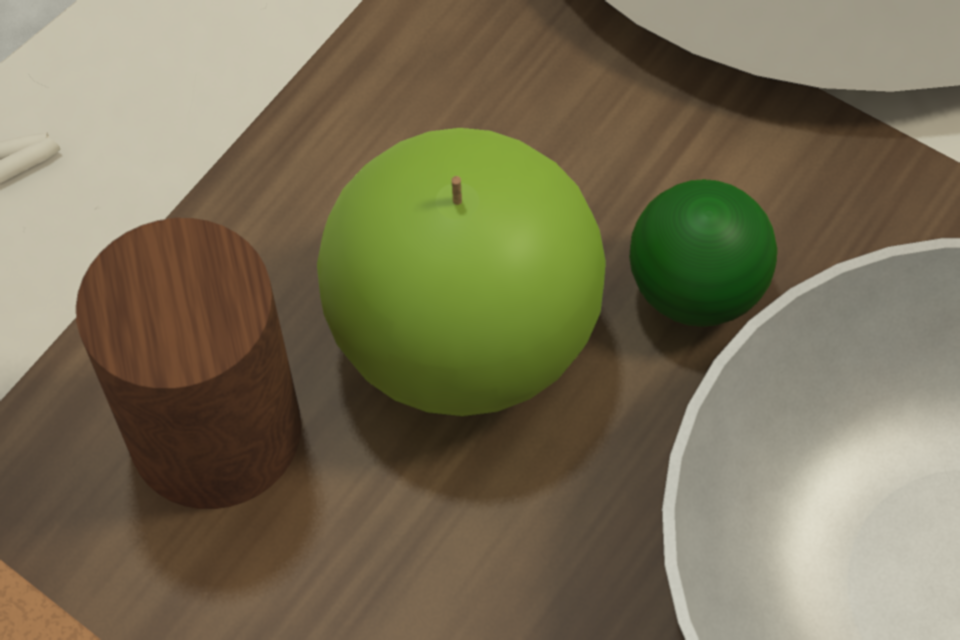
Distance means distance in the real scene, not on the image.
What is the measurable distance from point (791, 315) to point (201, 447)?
16.5 cm

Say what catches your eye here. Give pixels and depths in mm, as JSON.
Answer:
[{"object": "cylinder", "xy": [192, 360], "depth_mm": 493}]

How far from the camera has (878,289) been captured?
548mm

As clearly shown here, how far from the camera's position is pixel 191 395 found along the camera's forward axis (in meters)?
0.49

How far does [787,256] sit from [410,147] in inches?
5.11

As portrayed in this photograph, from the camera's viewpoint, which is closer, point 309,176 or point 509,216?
point 509,216

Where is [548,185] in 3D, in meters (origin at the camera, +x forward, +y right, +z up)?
(0.527, 0.018, 0.036)

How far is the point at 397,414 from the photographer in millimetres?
569

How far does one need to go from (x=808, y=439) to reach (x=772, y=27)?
144 millimetres

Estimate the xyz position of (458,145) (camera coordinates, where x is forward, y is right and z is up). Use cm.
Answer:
(53.0, -0.6, 4.7)

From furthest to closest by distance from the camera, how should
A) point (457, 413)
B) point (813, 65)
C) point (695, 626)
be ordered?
point (813, 65)
point (457, 413)
point (695, 626)

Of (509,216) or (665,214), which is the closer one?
(509,216)

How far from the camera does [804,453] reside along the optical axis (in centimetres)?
54.8

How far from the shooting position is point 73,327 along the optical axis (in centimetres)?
58.5

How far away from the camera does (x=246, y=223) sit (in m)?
0.60

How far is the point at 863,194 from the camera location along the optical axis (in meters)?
0.60

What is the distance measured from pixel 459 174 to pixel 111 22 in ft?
0.58

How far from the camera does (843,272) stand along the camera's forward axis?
21.23 inches
